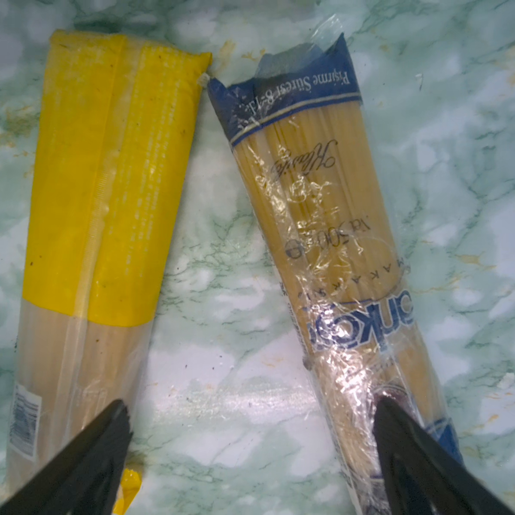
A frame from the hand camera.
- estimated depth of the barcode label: 16.3cm
